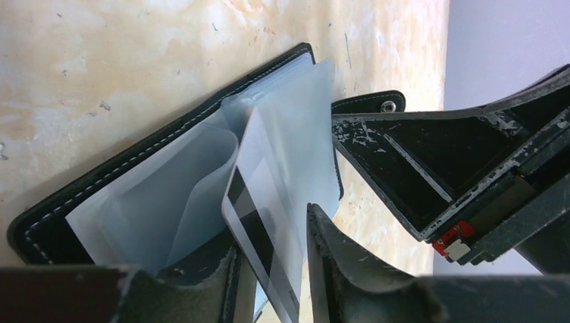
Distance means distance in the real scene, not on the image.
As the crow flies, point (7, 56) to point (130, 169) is 4.2cm.
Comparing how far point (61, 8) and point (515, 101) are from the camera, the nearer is point (61, 8).
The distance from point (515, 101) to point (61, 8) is 16.1cm.
